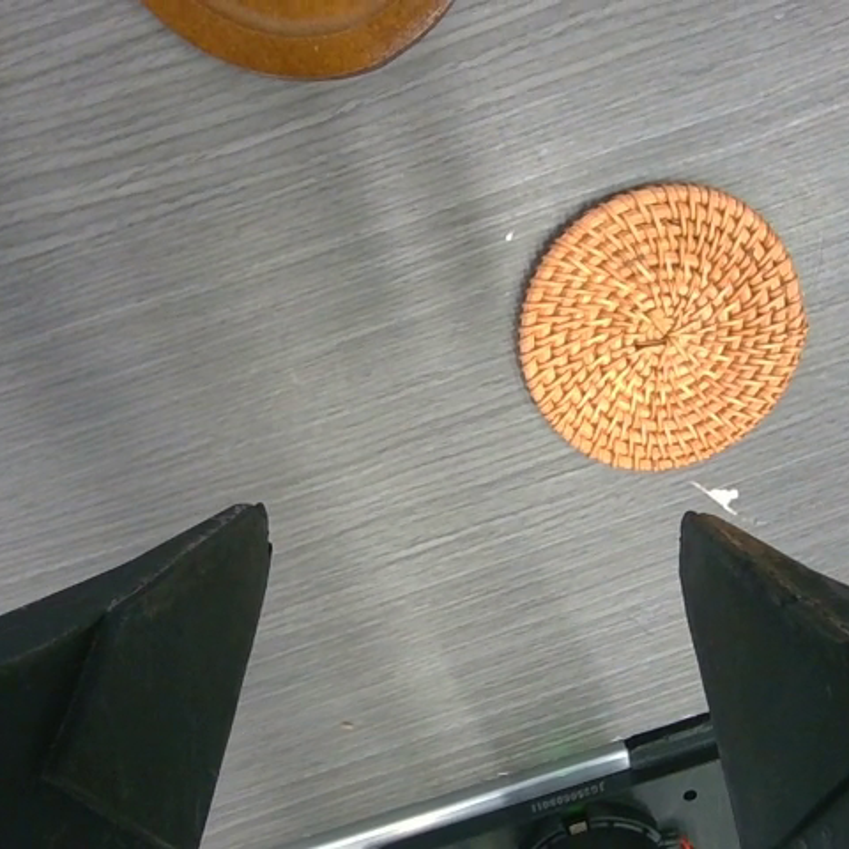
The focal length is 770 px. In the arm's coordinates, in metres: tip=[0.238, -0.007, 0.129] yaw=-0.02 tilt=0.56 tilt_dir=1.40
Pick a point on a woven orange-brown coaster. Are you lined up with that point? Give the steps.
Woven orange-brown coaster: at (664, 322)
Spot straight below the gripper: (443, 372)
Gap right in the image ≈ 0.075 m
Gap up in the image ≈ 0.016 m
Image right, in the arm's axes = (cos(yaw), sin(yaw)) = (cos(-0.02), sin(-0.02)) = (1.000, -0.020)
Image up, in the arm's axes = (-sin(yaw), cos(yaw)) = (0.020, 1.000)
Move = gap right × image right + gap up × image up = 0.075 × (1.000, -0.020) + 0.016 × (0.020, 1.000) = (0.075, 0.015) m
Goal = tip + move = (0.238, -0.007) + (0.075, 0.015) = (0.313, 0.008) m
Length of the move = √(0.075² + 0.015²) = 0.076 m
Lined up (within 0.02 m)? 0.076 ≥ 0.02, so no
